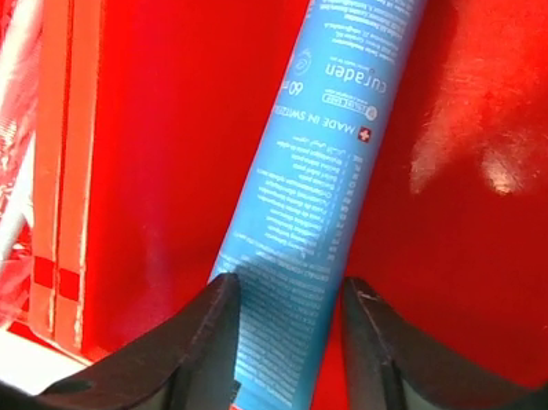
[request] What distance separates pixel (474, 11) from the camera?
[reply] roughly 152 millimetres
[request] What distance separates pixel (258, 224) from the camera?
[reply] roughly 140 millimetres
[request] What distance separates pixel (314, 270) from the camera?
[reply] roughly 138 millimetres
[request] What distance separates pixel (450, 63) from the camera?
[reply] roughly 156 millimetres
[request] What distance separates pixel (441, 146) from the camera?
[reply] roughly 160 millimetres
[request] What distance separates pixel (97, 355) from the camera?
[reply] roughly 138 millimetres
